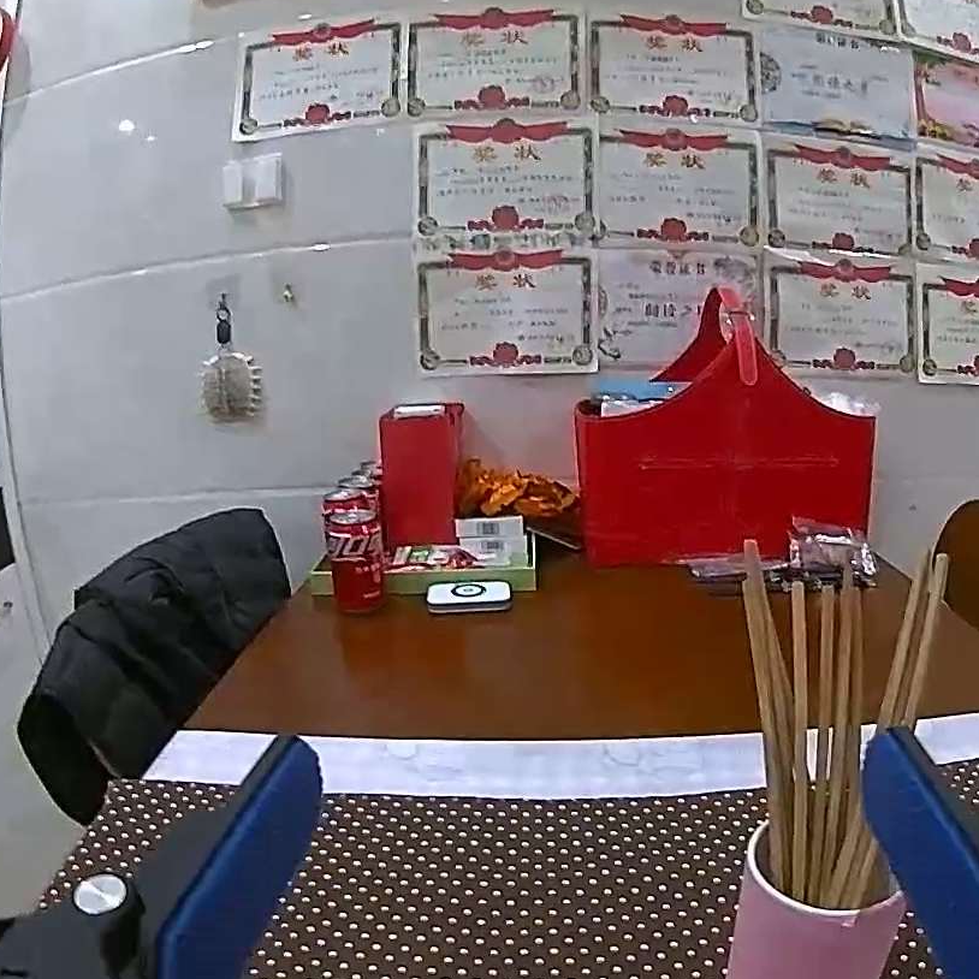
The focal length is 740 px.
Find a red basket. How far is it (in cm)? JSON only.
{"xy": [690, 475], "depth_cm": 97.6}
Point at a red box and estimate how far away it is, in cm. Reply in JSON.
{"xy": [423, 432], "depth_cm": 99.4}
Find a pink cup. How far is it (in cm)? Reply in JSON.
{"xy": [805, 968], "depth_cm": 28.4}
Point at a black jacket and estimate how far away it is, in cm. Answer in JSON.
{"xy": [162, 622], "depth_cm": 70.1}
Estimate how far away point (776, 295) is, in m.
1.11
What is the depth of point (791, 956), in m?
0.28
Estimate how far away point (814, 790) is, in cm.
33.9
